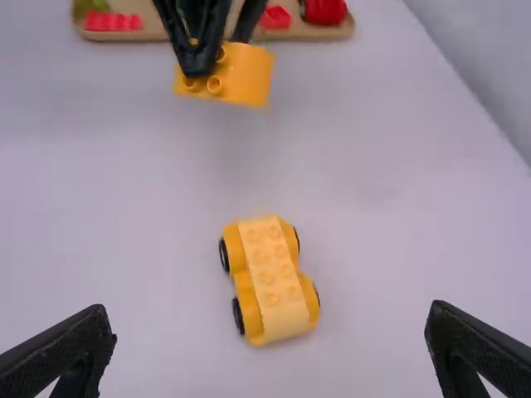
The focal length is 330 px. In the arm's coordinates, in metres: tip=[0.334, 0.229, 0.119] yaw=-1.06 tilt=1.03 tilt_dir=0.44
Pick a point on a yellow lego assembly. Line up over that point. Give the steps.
Yellow lego assembly: at (238, 80)
Going straight down, the gripper lands at: (242, 373)
Error right in the image: about -0.015 m
Error up in the image: about 0.133 m
Image right, in the arm's axes = (cos(yaw), sin(yaw)) = (cos(-1.06), sin(-1.06)) = (0.489, -0.872)
Image up, in the arm's axes = (-sin(yaw), cos(yaw)) = (0.872, 0.489)
Move = error right * image right + error up * image up = -0.015 * (0.489, -0.872) + 0.133 * (0.872, 0.489) = (0.109, 0.078) m
Target = tip + move = (0.334, 0.229) + (0.109, 0.078) = (0.443, 0.307) m
Distance to move = sqrt(0.109^2 + 0.078^2) = 0.134 m
Already lined up (within 0.02 m)? 0.134 >= 0.02, so no
